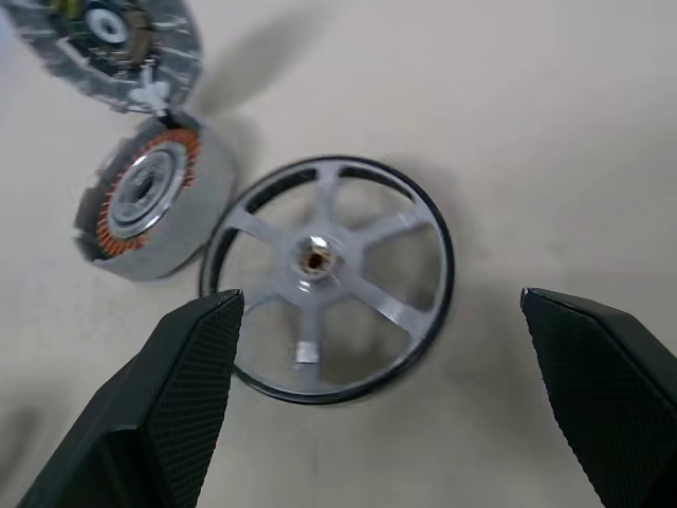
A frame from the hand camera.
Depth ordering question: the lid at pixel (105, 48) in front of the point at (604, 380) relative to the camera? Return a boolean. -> False
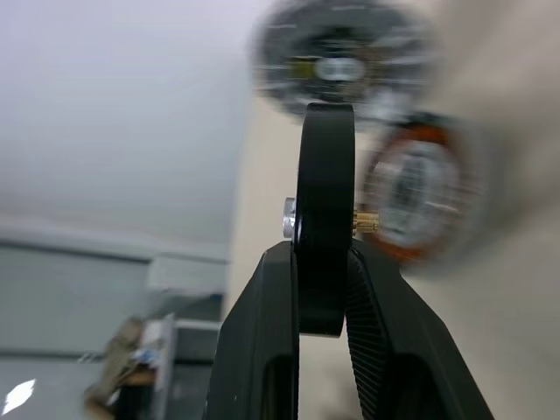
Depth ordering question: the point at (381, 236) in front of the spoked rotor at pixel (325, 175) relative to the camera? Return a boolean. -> False
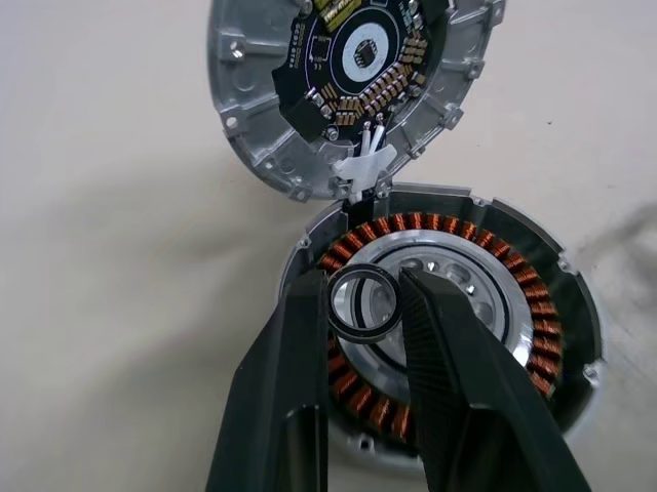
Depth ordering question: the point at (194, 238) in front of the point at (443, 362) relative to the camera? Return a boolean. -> False
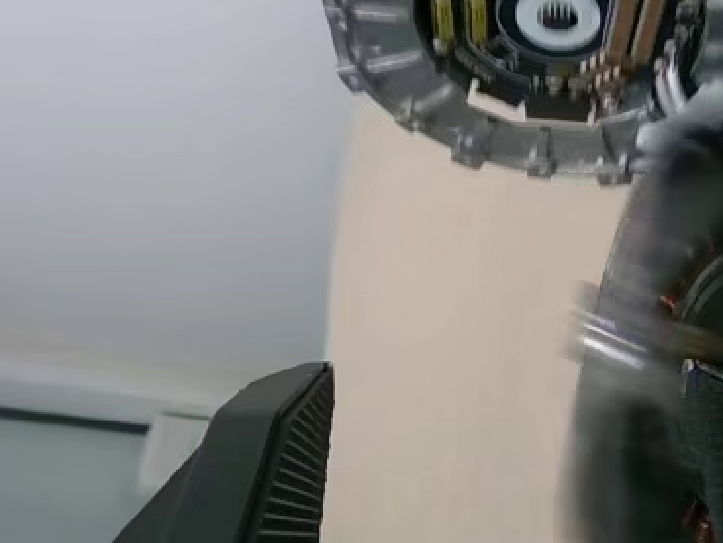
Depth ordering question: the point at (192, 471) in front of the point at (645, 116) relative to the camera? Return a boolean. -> True
